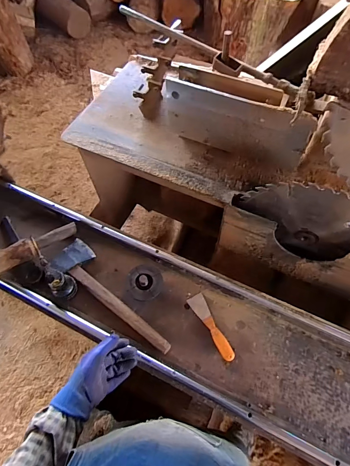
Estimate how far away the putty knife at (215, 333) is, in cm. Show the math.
Opposite edges: (193, 296), (229, 362)
Actual span across the view ~ 21.2 cm
Apparent span = sqrt((229 - 193)**2 + (362 - 296)**2) = 75 px
Focal length ~ 300 px
Distance = focal length * actual span / apparent span = 300 * 21.2 / 75 = 84.8 cm
